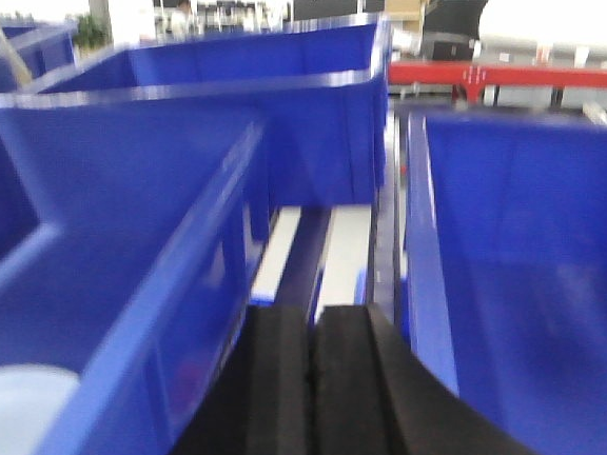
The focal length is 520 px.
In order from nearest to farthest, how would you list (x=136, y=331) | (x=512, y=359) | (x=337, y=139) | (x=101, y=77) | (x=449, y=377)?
(x=449, y=377) < (x=136, y=331) < (x=512, y=359) < (x=337, y=139) < (x=101, y=77)

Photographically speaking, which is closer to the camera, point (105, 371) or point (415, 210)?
point (105, 371)

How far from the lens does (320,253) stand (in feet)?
1.943

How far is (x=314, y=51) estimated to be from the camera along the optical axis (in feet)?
2.896

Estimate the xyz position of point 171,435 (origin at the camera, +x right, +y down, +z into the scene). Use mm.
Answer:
(-85, 134, 346)

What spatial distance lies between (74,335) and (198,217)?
24.4 cm

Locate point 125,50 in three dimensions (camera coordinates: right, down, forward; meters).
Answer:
(-0.313, -0.314, 0.909)

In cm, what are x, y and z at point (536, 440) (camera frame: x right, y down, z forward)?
(17.9, 16.4, 40.9)

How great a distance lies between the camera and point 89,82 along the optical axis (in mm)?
825

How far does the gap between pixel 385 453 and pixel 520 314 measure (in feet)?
1.633

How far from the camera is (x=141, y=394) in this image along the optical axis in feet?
0.993

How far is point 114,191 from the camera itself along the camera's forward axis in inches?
25.16

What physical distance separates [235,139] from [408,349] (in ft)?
1.692

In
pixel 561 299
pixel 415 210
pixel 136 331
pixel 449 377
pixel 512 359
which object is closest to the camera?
pixel 449 377

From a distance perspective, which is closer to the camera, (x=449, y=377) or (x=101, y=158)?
(x=449, y=377)

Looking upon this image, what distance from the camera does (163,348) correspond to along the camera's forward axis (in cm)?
34.0

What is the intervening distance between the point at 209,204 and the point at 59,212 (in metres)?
0.383

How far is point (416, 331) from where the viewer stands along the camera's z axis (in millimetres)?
269

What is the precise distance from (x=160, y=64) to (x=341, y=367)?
36.58 inches

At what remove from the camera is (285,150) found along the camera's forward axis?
0.608 m

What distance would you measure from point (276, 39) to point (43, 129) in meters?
0.431

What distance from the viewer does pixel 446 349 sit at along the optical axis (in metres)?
0.260

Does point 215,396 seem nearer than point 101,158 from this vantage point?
Yes
